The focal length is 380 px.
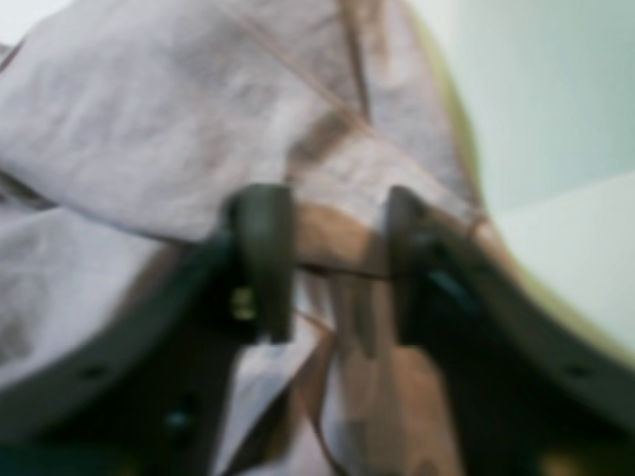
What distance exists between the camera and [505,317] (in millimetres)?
61

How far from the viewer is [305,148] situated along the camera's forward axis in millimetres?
104

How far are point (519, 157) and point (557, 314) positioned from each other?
5.0cm

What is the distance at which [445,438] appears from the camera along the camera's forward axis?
100 mm

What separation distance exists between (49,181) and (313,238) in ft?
0.249

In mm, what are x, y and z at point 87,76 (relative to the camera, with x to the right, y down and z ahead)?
(-61, -43, 104)

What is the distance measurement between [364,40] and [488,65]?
0.143 ft

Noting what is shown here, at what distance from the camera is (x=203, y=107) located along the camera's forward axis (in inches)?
4.04

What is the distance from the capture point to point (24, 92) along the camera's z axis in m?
0.108

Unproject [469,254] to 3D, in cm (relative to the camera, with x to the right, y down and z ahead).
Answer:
(3.2, 0.3, 7.8)

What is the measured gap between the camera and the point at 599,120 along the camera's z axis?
109mm

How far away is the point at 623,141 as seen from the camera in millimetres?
108

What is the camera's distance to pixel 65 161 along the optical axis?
0.108m

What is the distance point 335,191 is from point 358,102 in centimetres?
2.5

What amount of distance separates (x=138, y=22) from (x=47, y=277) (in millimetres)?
78

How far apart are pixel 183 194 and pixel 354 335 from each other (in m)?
0.062

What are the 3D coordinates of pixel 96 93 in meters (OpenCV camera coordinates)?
(-0.059, -0.039, 0.104)

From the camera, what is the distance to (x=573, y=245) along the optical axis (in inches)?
4.35
